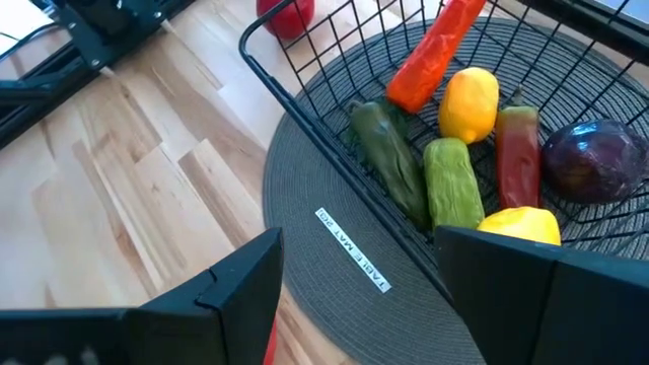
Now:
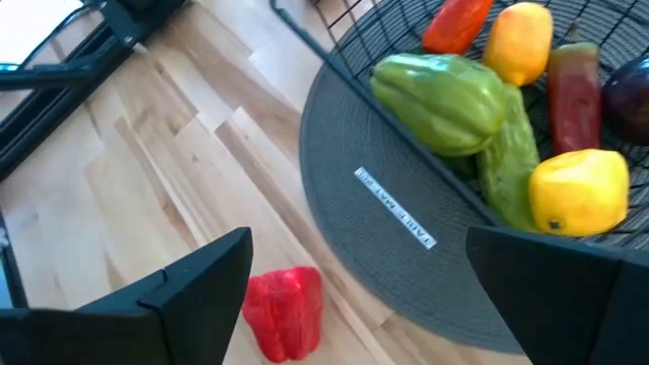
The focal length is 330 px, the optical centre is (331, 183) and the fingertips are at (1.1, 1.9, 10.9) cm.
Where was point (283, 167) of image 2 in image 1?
[245, 203]
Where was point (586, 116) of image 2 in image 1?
[527, 174]
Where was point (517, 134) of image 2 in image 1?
[464, 187]
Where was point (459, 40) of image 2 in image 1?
[420, 93]
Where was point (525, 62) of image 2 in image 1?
[476, 120]
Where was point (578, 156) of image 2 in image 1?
[518, 213]
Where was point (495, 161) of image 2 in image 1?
[444, 210]
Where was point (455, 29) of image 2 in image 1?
[416, 84]
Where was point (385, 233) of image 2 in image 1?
[342, 275]
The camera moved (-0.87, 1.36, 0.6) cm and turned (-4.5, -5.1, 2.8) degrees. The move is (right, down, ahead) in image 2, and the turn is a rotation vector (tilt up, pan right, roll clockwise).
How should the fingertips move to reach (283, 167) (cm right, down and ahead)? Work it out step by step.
Same point in image 1: (245, 203)
Lens distortion: small
Corrected for the turn = (245, 203) rotated by (4.5, 5.1, -2.8) degrees = (276, 180)
Disparity in y = 180 - 167 = 13 px
Pixels from centre = 180 - 183 = -3 px
Depth = (focal length · move down - pixels from centre · move ahead) / disparity = (330 · 1.36 - (-3) · 0.6) / 13 = (448.8 - (-1.8)) / 13 = 450.6 / 13 = 34.7 cm
Right of the camera = (x - centre x) · depth / focal length = (283 - 331) · 34.7 / 330 = -5.0 cm
Down from the camera = (y - centre y) · depth / focal length = (167 - 183) · 34.7 / 330 = -1.7 cm
From the fingertips = (right, down, depth) - fingertips = (-5.0, -1.7, 34.7) - (1.1, 1.9, 10.9) = (-6.1, -3.6, 23.8) cm
Would the fingertips close on that exact spot? no
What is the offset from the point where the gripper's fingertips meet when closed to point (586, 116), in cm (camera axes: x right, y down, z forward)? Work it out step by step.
Same point in image 1: (527, 174)
Lens distortion: small
Corrected for the turn = (527, 174) rotated by (4.5, 5.1, -2.8) degrees = (569, 136)
Disparity in y = 136 - 116 = 20 px
Pixels from centre = 136 - 183 = -47 px
Depth = (focal length · move down - pixels from centre · move ahead) / disparity = (330 · 1.36 - (-47) · 0.6) / 20 = (448.8 - (-28.2)) / 20 = 477 / 20 = 23.9 cm
Right of the camera ≈ 18.8 cm
Down from the camera ≈ -5.0 cm
From the fingertips = (right, down, depth) - fingertips = (18.8, -5.0, 23.9) - (1.1, 1.9, 10.9) = (17.7, -6.9, 13.0) cm
Would the fingertips close on that exact spot? no
